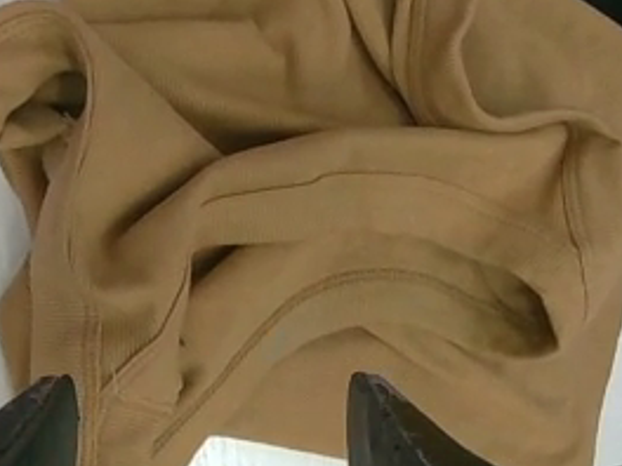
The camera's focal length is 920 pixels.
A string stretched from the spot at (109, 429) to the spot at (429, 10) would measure 196 millimeters.
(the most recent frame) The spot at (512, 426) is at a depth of 412 millimeters.
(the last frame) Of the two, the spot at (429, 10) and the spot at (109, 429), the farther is the spot at (429, 10).
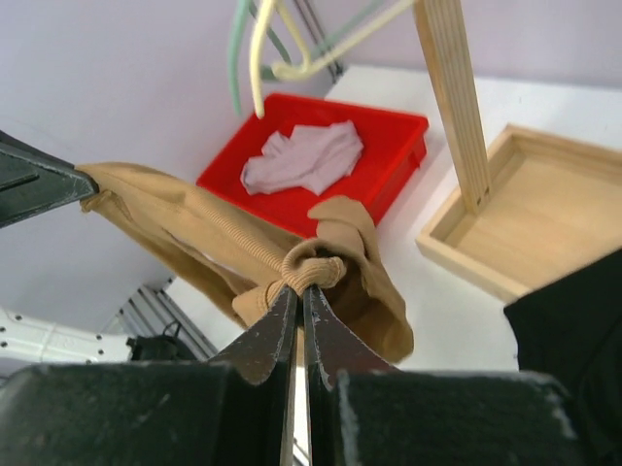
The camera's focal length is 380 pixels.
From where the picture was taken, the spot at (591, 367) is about 372 millimeters away.
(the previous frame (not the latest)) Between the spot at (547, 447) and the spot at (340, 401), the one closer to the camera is the spot at (340, 401).
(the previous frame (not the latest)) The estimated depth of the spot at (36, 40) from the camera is 275 millimeters.
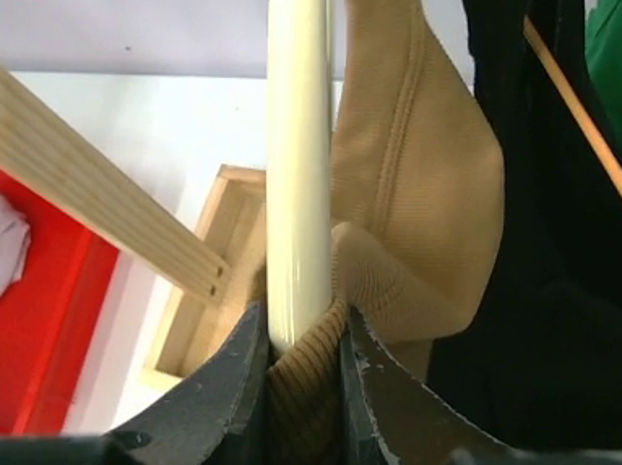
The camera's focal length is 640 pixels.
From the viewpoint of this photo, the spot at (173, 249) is 565 millimeters away.
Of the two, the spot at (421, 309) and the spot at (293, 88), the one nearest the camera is the spot at (293, 88).
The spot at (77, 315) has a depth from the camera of 653 millimeters.
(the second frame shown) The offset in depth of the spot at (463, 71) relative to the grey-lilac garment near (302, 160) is -393 millimeters.
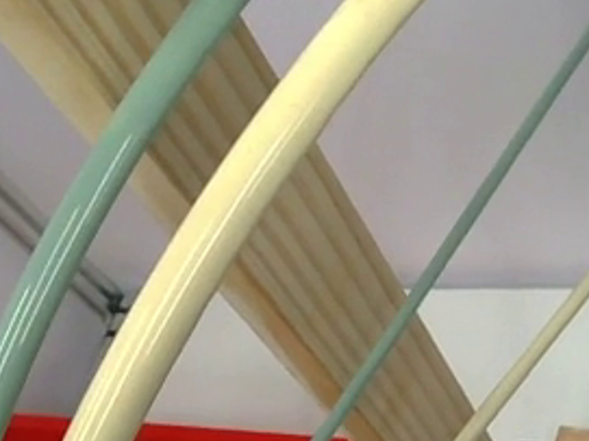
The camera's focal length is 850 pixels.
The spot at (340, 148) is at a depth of 647 millimeters.
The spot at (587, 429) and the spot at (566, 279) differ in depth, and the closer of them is the spot at (587, 429).
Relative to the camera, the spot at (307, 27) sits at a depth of 566 millimeters.
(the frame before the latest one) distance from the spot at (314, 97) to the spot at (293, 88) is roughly 5 millimeters
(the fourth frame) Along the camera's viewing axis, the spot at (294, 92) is 137 millimeters out.
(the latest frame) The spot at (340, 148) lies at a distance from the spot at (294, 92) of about 512 millimeters.
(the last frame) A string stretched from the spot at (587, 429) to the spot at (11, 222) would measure 573 millimeters.
